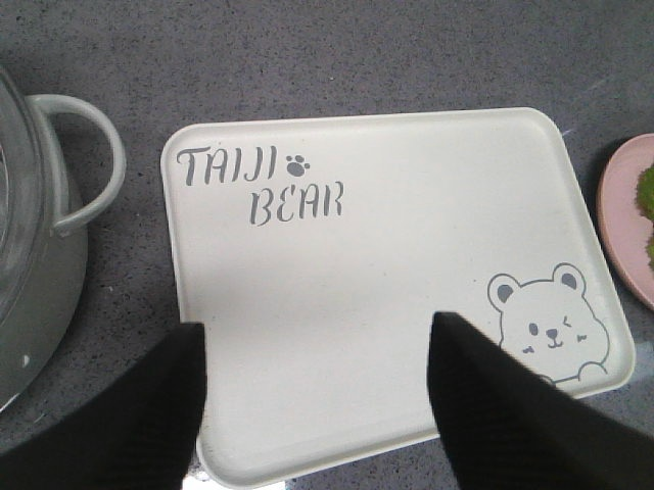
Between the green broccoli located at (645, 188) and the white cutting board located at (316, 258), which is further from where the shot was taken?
the green broccoli
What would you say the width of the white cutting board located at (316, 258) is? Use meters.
approx. 0.264 m
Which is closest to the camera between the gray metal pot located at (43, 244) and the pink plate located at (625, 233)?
the gray metal pot
